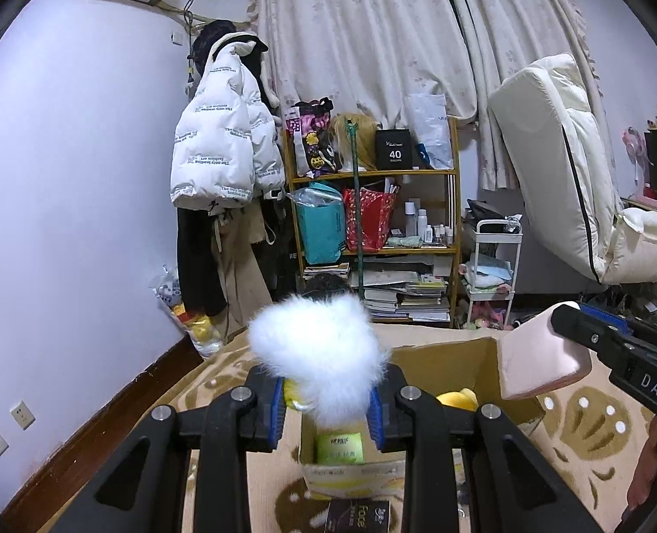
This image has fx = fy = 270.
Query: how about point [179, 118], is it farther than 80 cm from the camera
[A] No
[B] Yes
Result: [B]
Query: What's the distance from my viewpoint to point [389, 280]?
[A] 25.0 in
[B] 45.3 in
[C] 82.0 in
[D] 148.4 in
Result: [B]
